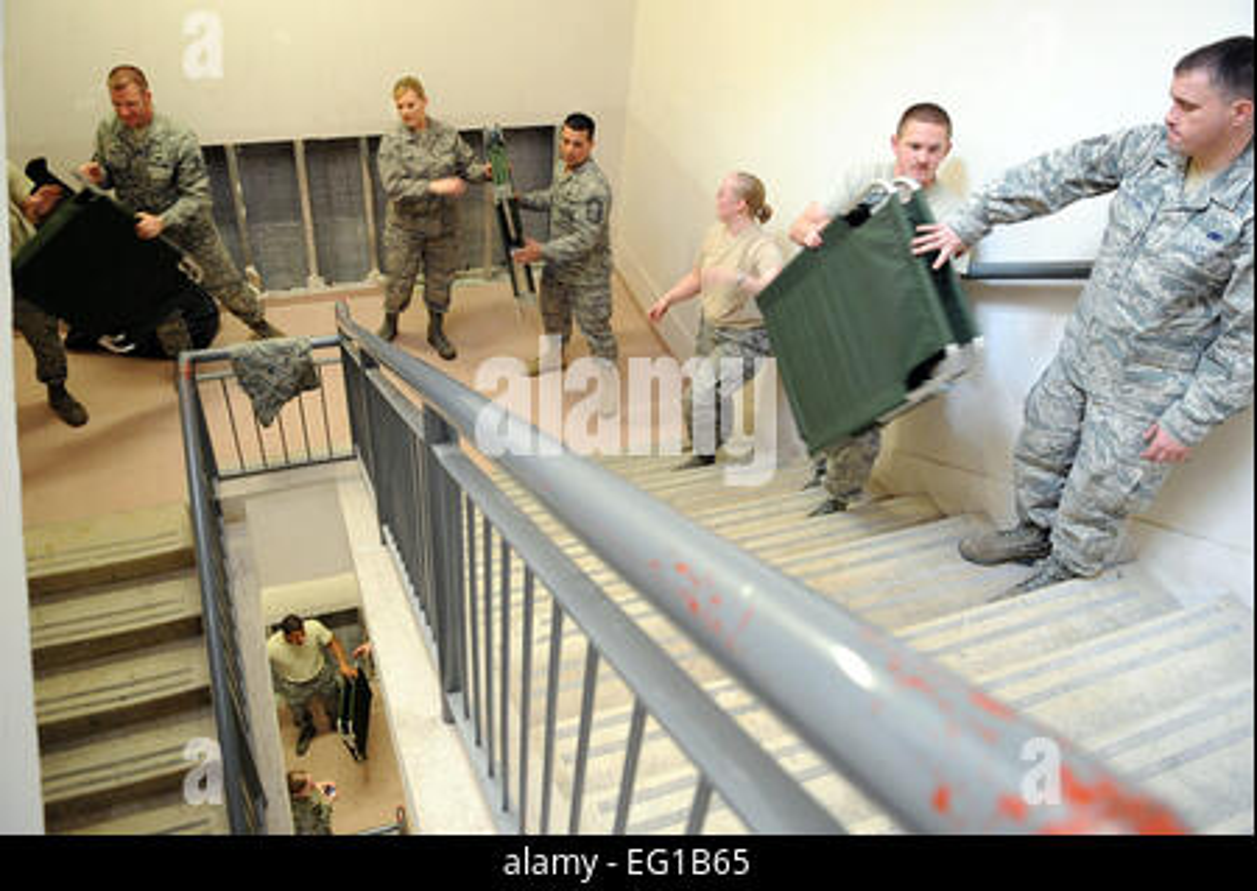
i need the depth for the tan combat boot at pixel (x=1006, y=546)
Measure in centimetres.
The depth is 291 centimetres.
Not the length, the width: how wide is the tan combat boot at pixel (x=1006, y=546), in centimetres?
I'd put it at 10 centimetres.
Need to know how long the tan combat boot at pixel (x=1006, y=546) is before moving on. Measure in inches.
It measures roughly 10 inches.
